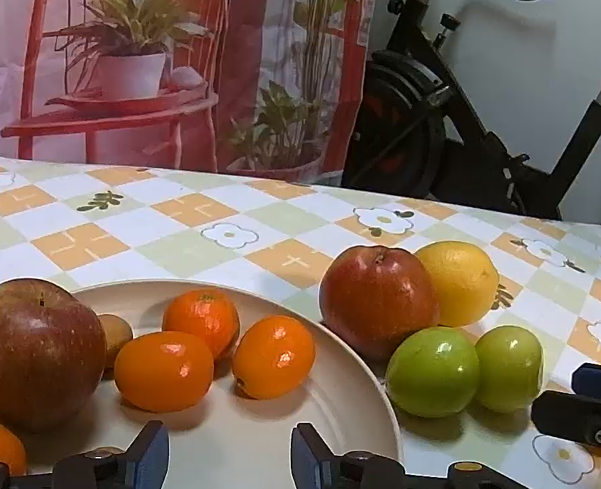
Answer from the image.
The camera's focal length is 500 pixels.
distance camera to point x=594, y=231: 0.59 metres.
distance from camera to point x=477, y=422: 0.25 metres.
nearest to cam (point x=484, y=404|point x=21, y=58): Point x=484, y=404.
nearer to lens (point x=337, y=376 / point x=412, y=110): Point x=337, y=376.
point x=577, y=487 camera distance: 0.21 metres.
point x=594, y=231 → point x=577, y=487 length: 0.48 metres.
